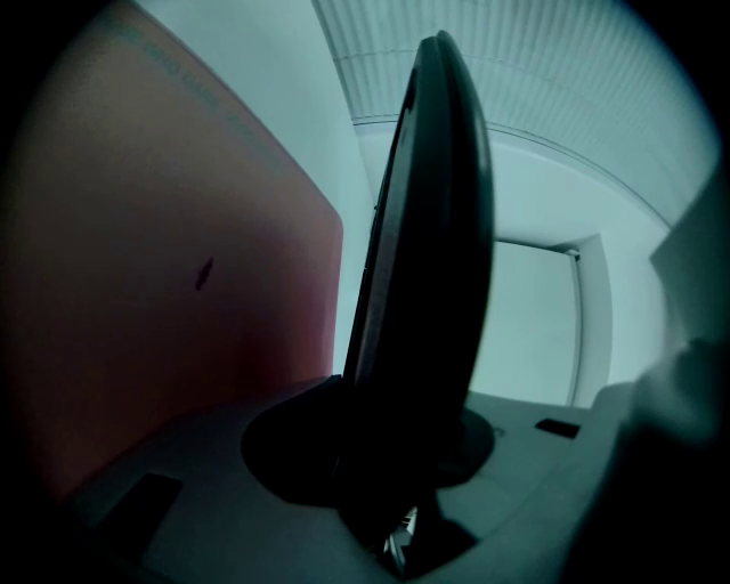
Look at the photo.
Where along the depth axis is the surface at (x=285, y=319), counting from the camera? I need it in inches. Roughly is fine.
6 inches
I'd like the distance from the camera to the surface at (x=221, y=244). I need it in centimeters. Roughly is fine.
9 centimeters
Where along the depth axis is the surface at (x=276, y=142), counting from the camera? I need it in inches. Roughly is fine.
4 inches
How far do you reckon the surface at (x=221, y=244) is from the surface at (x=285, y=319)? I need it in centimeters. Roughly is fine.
10 centimeters
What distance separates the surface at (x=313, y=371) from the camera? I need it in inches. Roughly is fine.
9 inches
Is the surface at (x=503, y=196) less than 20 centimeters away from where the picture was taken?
no
